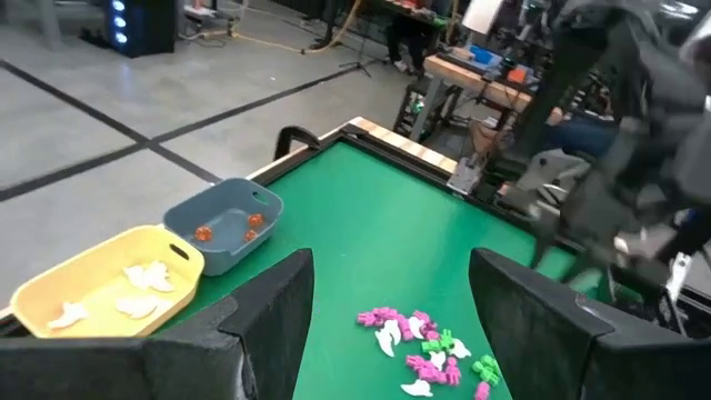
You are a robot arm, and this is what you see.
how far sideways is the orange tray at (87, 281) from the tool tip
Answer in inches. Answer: 11.7 in left
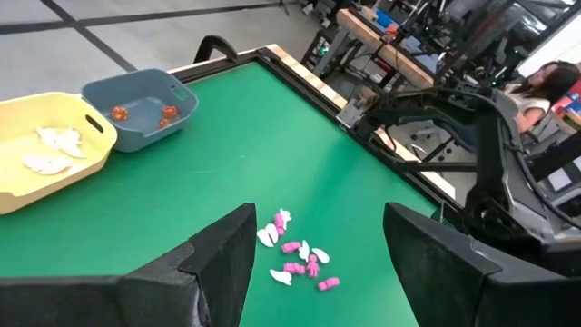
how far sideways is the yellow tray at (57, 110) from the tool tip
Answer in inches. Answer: 12.0 in left
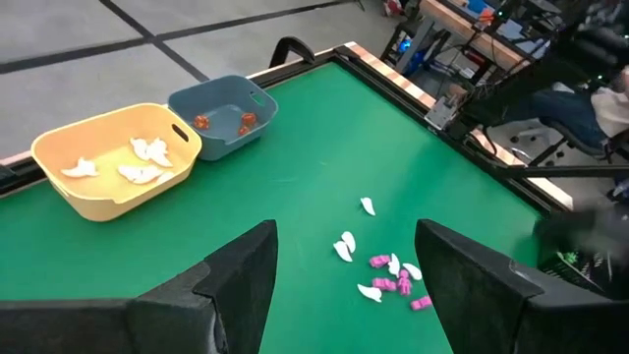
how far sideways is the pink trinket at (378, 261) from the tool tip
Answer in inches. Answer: 3.0 in right
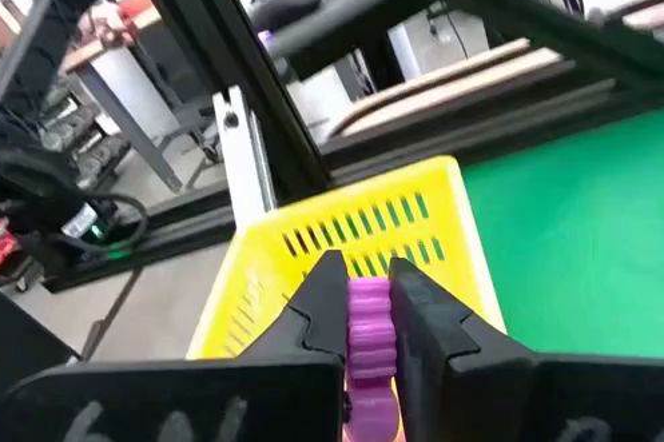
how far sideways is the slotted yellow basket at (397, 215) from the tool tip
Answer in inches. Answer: 0.8 in right
